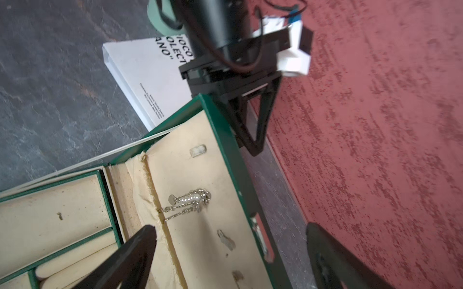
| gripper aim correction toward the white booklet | 152 millimetres left, 76 millimetres up. |
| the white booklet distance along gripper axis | 244 millimetres. |
